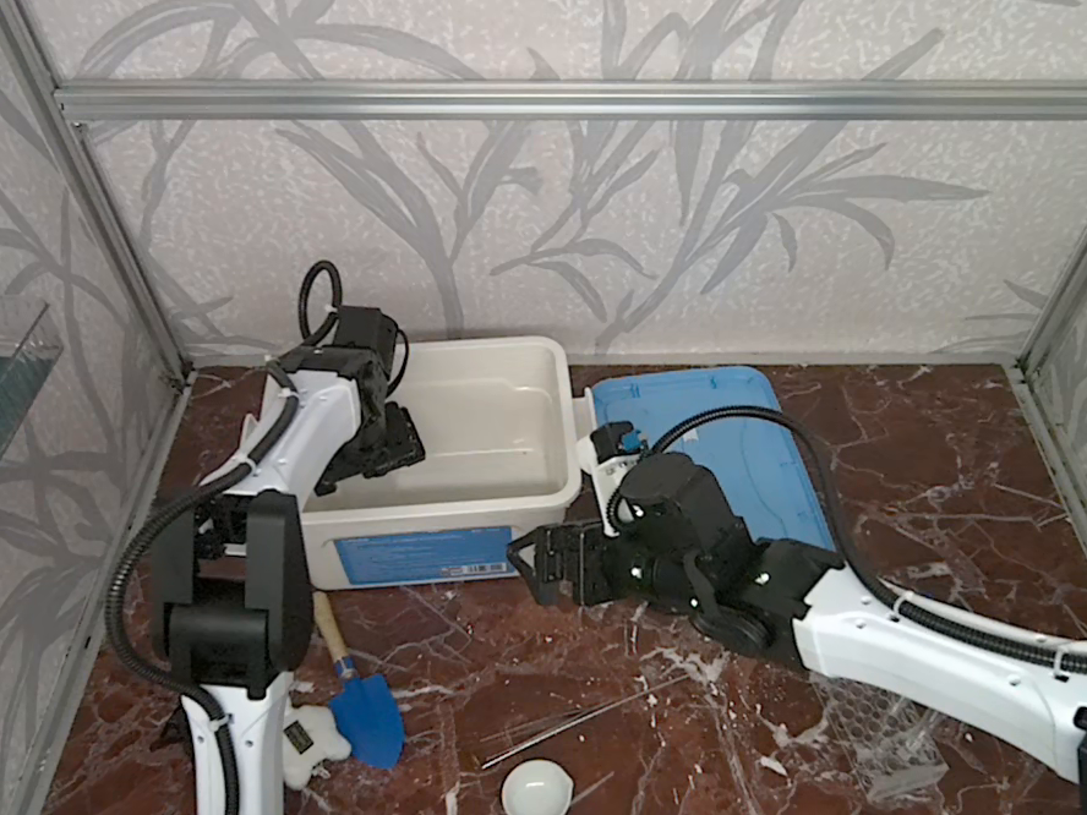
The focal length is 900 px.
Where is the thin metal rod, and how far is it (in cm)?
(654, 683), 94.2 cm
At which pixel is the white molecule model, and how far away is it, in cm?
(309, 736), 86.2 cm
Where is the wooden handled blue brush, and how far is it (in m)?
(366, 707), 0.918 m
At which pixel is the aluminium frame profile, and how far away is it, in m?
(75, 104), 0.955 m
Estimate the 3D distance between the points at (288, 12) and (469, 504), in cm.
53.3
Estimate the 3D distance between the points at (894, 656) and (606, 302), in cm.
75.2
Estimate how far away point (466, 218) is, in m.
1.109
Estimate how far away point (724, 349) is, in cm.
127.4
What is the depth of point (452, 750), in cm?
89.4
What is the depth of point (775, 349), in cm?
128.6
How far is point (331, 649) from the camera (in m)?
0.951
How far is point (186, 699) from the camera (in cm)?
61.2
